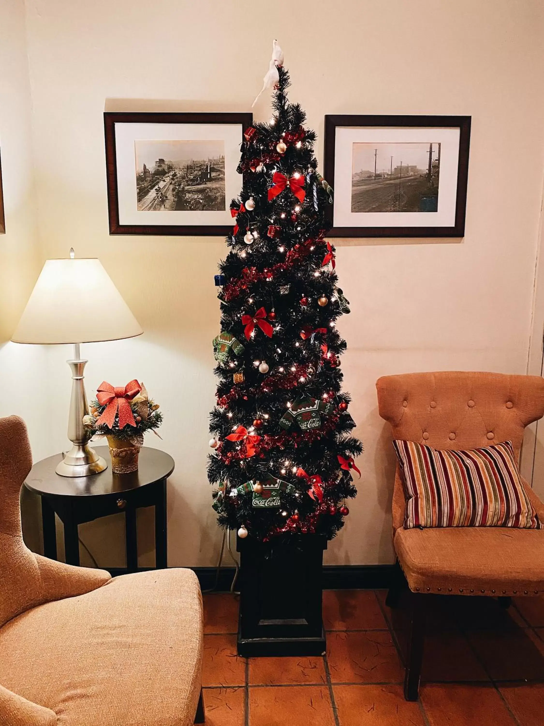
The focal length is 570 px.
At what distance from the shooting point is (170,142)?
2.32m

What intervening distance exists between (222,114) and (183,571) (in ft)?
5.72

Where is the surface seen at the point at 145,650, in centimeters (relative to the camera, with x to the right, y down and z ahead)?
(-32, 73, 144)

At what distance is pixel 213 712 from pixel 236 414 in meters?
1.01

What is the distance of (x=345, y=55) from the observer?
2297 mm

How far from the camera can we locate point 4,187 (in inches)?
82.4

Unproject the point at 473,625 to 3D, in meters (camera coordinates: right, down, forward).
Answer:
(0.84, 1.10, 2.37)

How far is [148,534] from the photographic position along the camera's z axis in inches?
102

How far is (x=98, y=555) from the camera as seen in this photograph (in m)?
2.60

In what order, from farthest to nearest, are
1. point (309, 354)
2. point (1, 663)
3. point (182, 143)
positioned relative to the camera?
point (182, 143), point (309, 354), point (1, 663)

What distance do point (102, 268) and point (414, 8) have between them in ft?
5.33

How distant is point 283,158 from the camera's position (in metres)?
1.92

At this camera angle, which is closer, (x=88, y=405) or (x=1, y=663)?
(x=1, y=663)

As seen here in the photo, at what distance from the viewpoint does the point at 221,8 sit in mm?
2250

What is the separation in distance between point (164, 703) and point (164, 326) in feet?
4.94

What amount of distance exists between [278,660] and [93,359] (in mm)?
1438

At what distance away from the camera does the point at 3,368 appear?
82.7 inches

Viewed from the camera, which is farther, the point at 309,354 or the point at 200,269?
the point at 200,269

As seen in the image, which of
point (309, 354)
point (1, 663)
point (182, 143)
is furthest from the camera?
point (182, 143)

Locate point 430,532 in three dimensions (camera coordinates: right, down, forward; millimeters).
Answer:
(579, 618, 2062)

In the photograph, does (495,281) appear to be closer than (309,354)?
No

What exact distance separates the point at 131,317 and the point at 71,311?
0.23 metres

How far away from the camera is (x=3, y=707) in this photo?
3.89 ft
